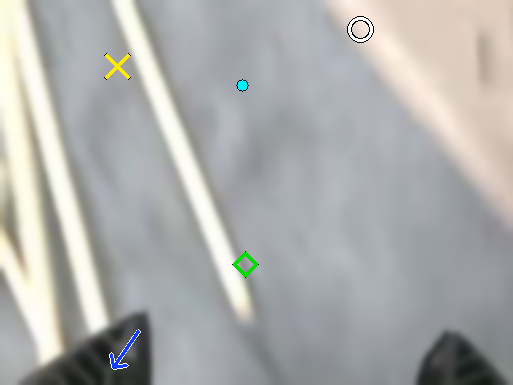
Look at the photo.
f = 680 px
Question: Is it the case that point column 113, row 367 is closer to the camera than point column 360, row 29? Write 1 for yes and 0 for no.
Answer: 1

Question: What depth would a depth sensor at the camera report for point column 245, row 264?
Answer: 201 millimeters

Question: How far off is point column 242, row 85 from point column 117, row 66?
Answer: 37 millimeters

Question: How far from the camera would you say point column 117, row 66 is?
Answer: 198 millimeters

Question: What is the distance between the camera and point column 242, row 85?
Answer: 205 millimeters

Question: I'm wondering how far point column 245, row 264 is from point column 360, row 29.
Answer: 80 millimeters

